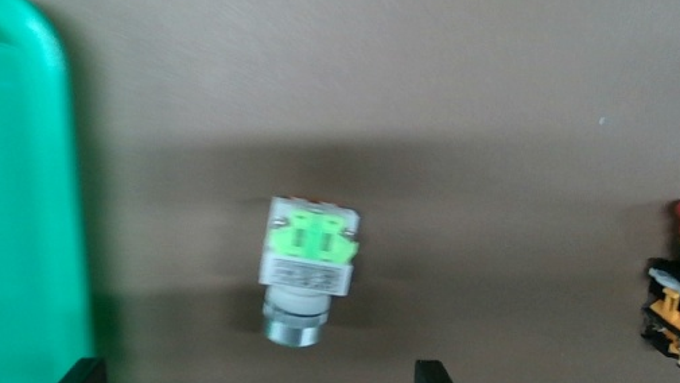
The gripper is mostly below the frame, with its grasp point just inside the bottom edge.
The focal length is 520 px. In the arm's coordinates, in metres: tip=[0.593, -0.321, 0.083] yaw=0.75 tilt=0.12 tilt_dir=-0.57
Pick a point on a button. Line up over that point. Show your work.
Button: at (309, 263)
Going straight down, the gripper lands at: (267, 287)
Offset right in the image: about 0.018 m
Offset up in the image: about 0.011 m
Image right, in the arm's axes = (cos(yaw), sin(yaw)) = (cos(0.75), sin(0.75)) = (0.732, 0.682)
Image up, in the arm's axes = (-sin(yaw), cos(yaw)) = (-0.682, 0.732)
Move = offset right * image right + offset up * image up = 0.018 * (0.732, 0.682) + 0.011 * (-0.682, 0.732) = (0.006, 0.020) m
Goal = tip + move = (0.593, -0.321) + (0.006, 0.020) = (0.599, -0.301) m
Distance to move = sqrt(0.006^2 + 0.020^2) = 0.021 m
Lined up already (within 0.02 m)? 0.021 >= 0.02, so no
